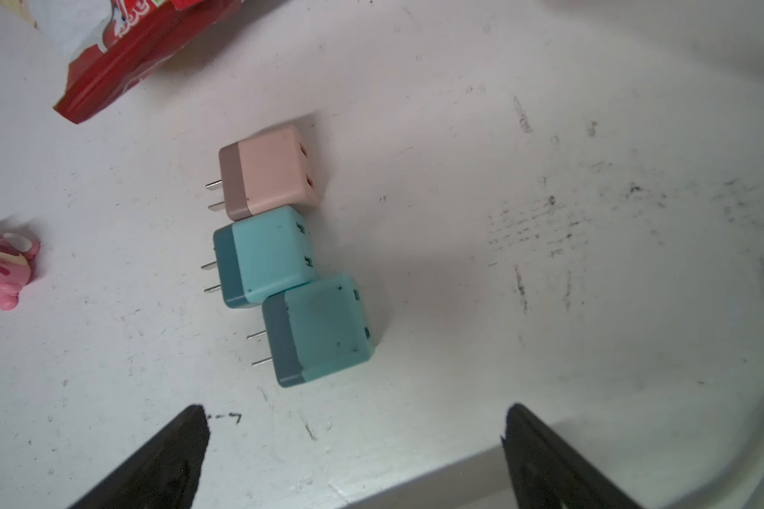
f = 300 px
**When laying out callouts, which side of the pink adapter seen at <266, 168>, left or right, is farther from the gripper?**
left

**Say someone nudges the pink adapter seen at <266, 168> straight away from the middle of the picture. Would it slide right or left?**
left

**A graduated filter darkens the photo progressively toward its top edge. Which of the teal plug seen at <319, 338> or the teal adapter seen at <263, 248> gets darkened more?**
the teal adapter

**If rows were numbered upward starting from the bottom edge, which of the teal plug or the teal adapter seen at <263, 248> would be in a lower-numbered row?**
the teal plug

